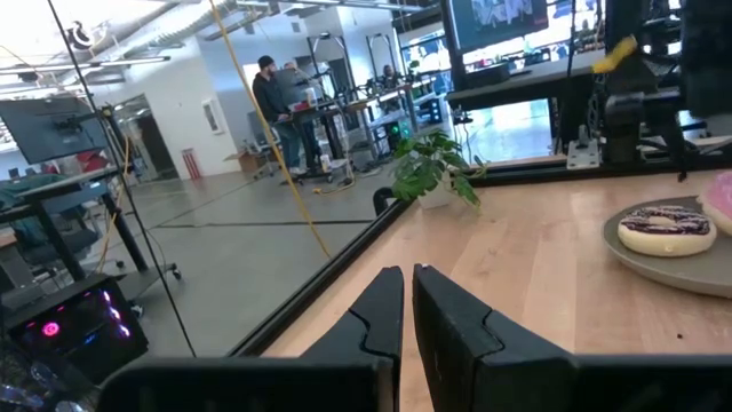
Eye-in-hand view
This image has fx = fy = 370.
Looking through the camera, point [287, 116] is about 12.2 feet away.
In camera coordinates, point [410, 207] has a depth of 2.3 feet.
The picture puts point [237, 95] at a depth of 16.2 feet.
